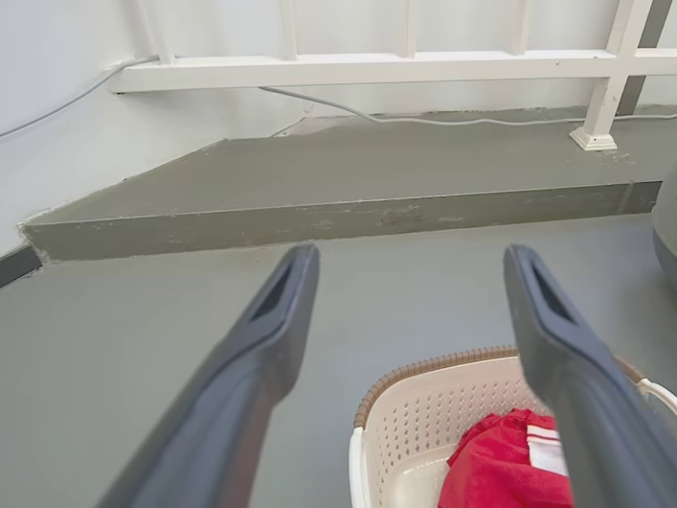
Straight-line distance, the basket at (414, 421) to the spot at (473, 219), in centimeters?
42.8 cm

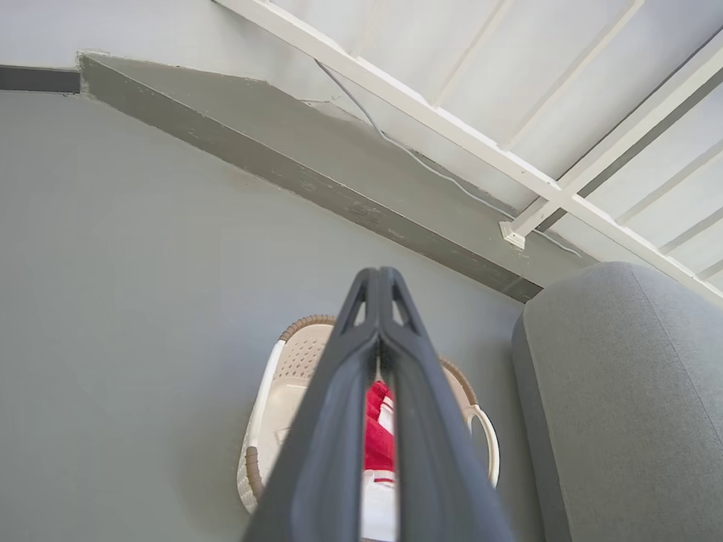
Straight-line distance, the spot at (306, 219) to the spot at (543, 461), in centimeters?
59.4 cm

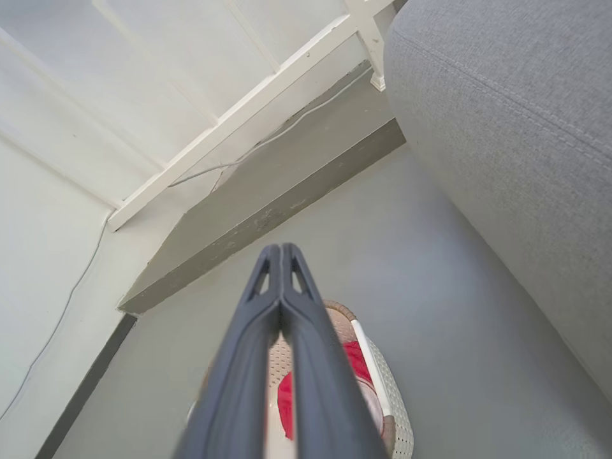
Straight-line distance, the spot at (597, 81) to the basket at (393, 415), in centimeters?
30.6 cm

